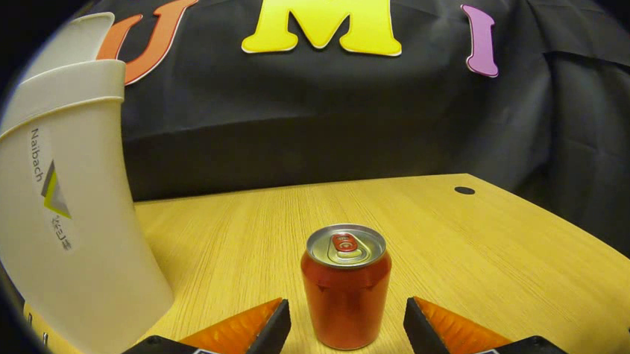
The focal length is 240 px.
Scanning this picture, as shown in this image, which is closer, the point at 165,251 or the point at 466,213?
the point at 165,251

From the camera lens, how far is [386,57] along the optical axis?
468 mm

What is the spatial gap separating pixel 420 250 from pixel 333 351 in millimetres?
199

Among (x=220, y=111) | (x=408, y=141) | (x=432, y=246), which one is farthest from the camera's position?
(x=408, y=141)

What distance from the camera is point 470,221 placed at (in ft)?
1.152

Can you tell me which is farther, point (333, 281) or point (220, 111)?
point (220, 111)

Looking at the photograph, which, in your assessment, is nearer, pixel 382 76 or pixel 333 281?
pixel 333 281

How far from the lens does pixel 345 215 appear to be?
411 mm

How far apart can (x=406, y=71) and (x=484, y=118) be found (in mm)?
308

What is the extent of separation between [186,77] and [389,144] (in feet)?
1.636

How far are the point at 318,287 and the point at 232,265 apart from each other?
19.7 centimetres

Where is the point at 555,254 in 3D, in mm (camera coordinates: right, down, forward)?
(392, 128, 219)

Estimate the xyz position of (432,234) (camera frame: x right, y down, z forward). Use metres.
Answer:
(0.178, 0.097, 0.322)

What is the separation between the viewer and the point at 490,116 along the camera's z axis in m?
0.565

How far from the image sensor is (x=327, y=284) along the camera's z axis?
13.1 centimetres

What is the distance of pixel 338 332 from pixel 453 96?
0.645 m

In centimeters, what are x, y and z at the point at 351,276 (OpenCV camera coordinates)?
(2.0, 6.6, 12.7)

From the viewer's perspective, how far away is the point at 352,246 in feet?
0.478

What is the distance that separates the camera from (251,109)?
1.518 ft

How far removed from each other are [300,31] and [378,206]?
0.449 metres

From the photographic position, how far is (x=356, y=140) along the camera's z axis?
1.771 feet

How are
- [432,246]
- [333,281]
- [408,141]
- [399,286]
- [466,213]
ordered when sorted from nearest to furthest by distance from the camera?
[333,281]
[399,286]
[432,246]
[466,213]
[408,141]

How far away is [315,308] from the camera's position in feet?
0.480
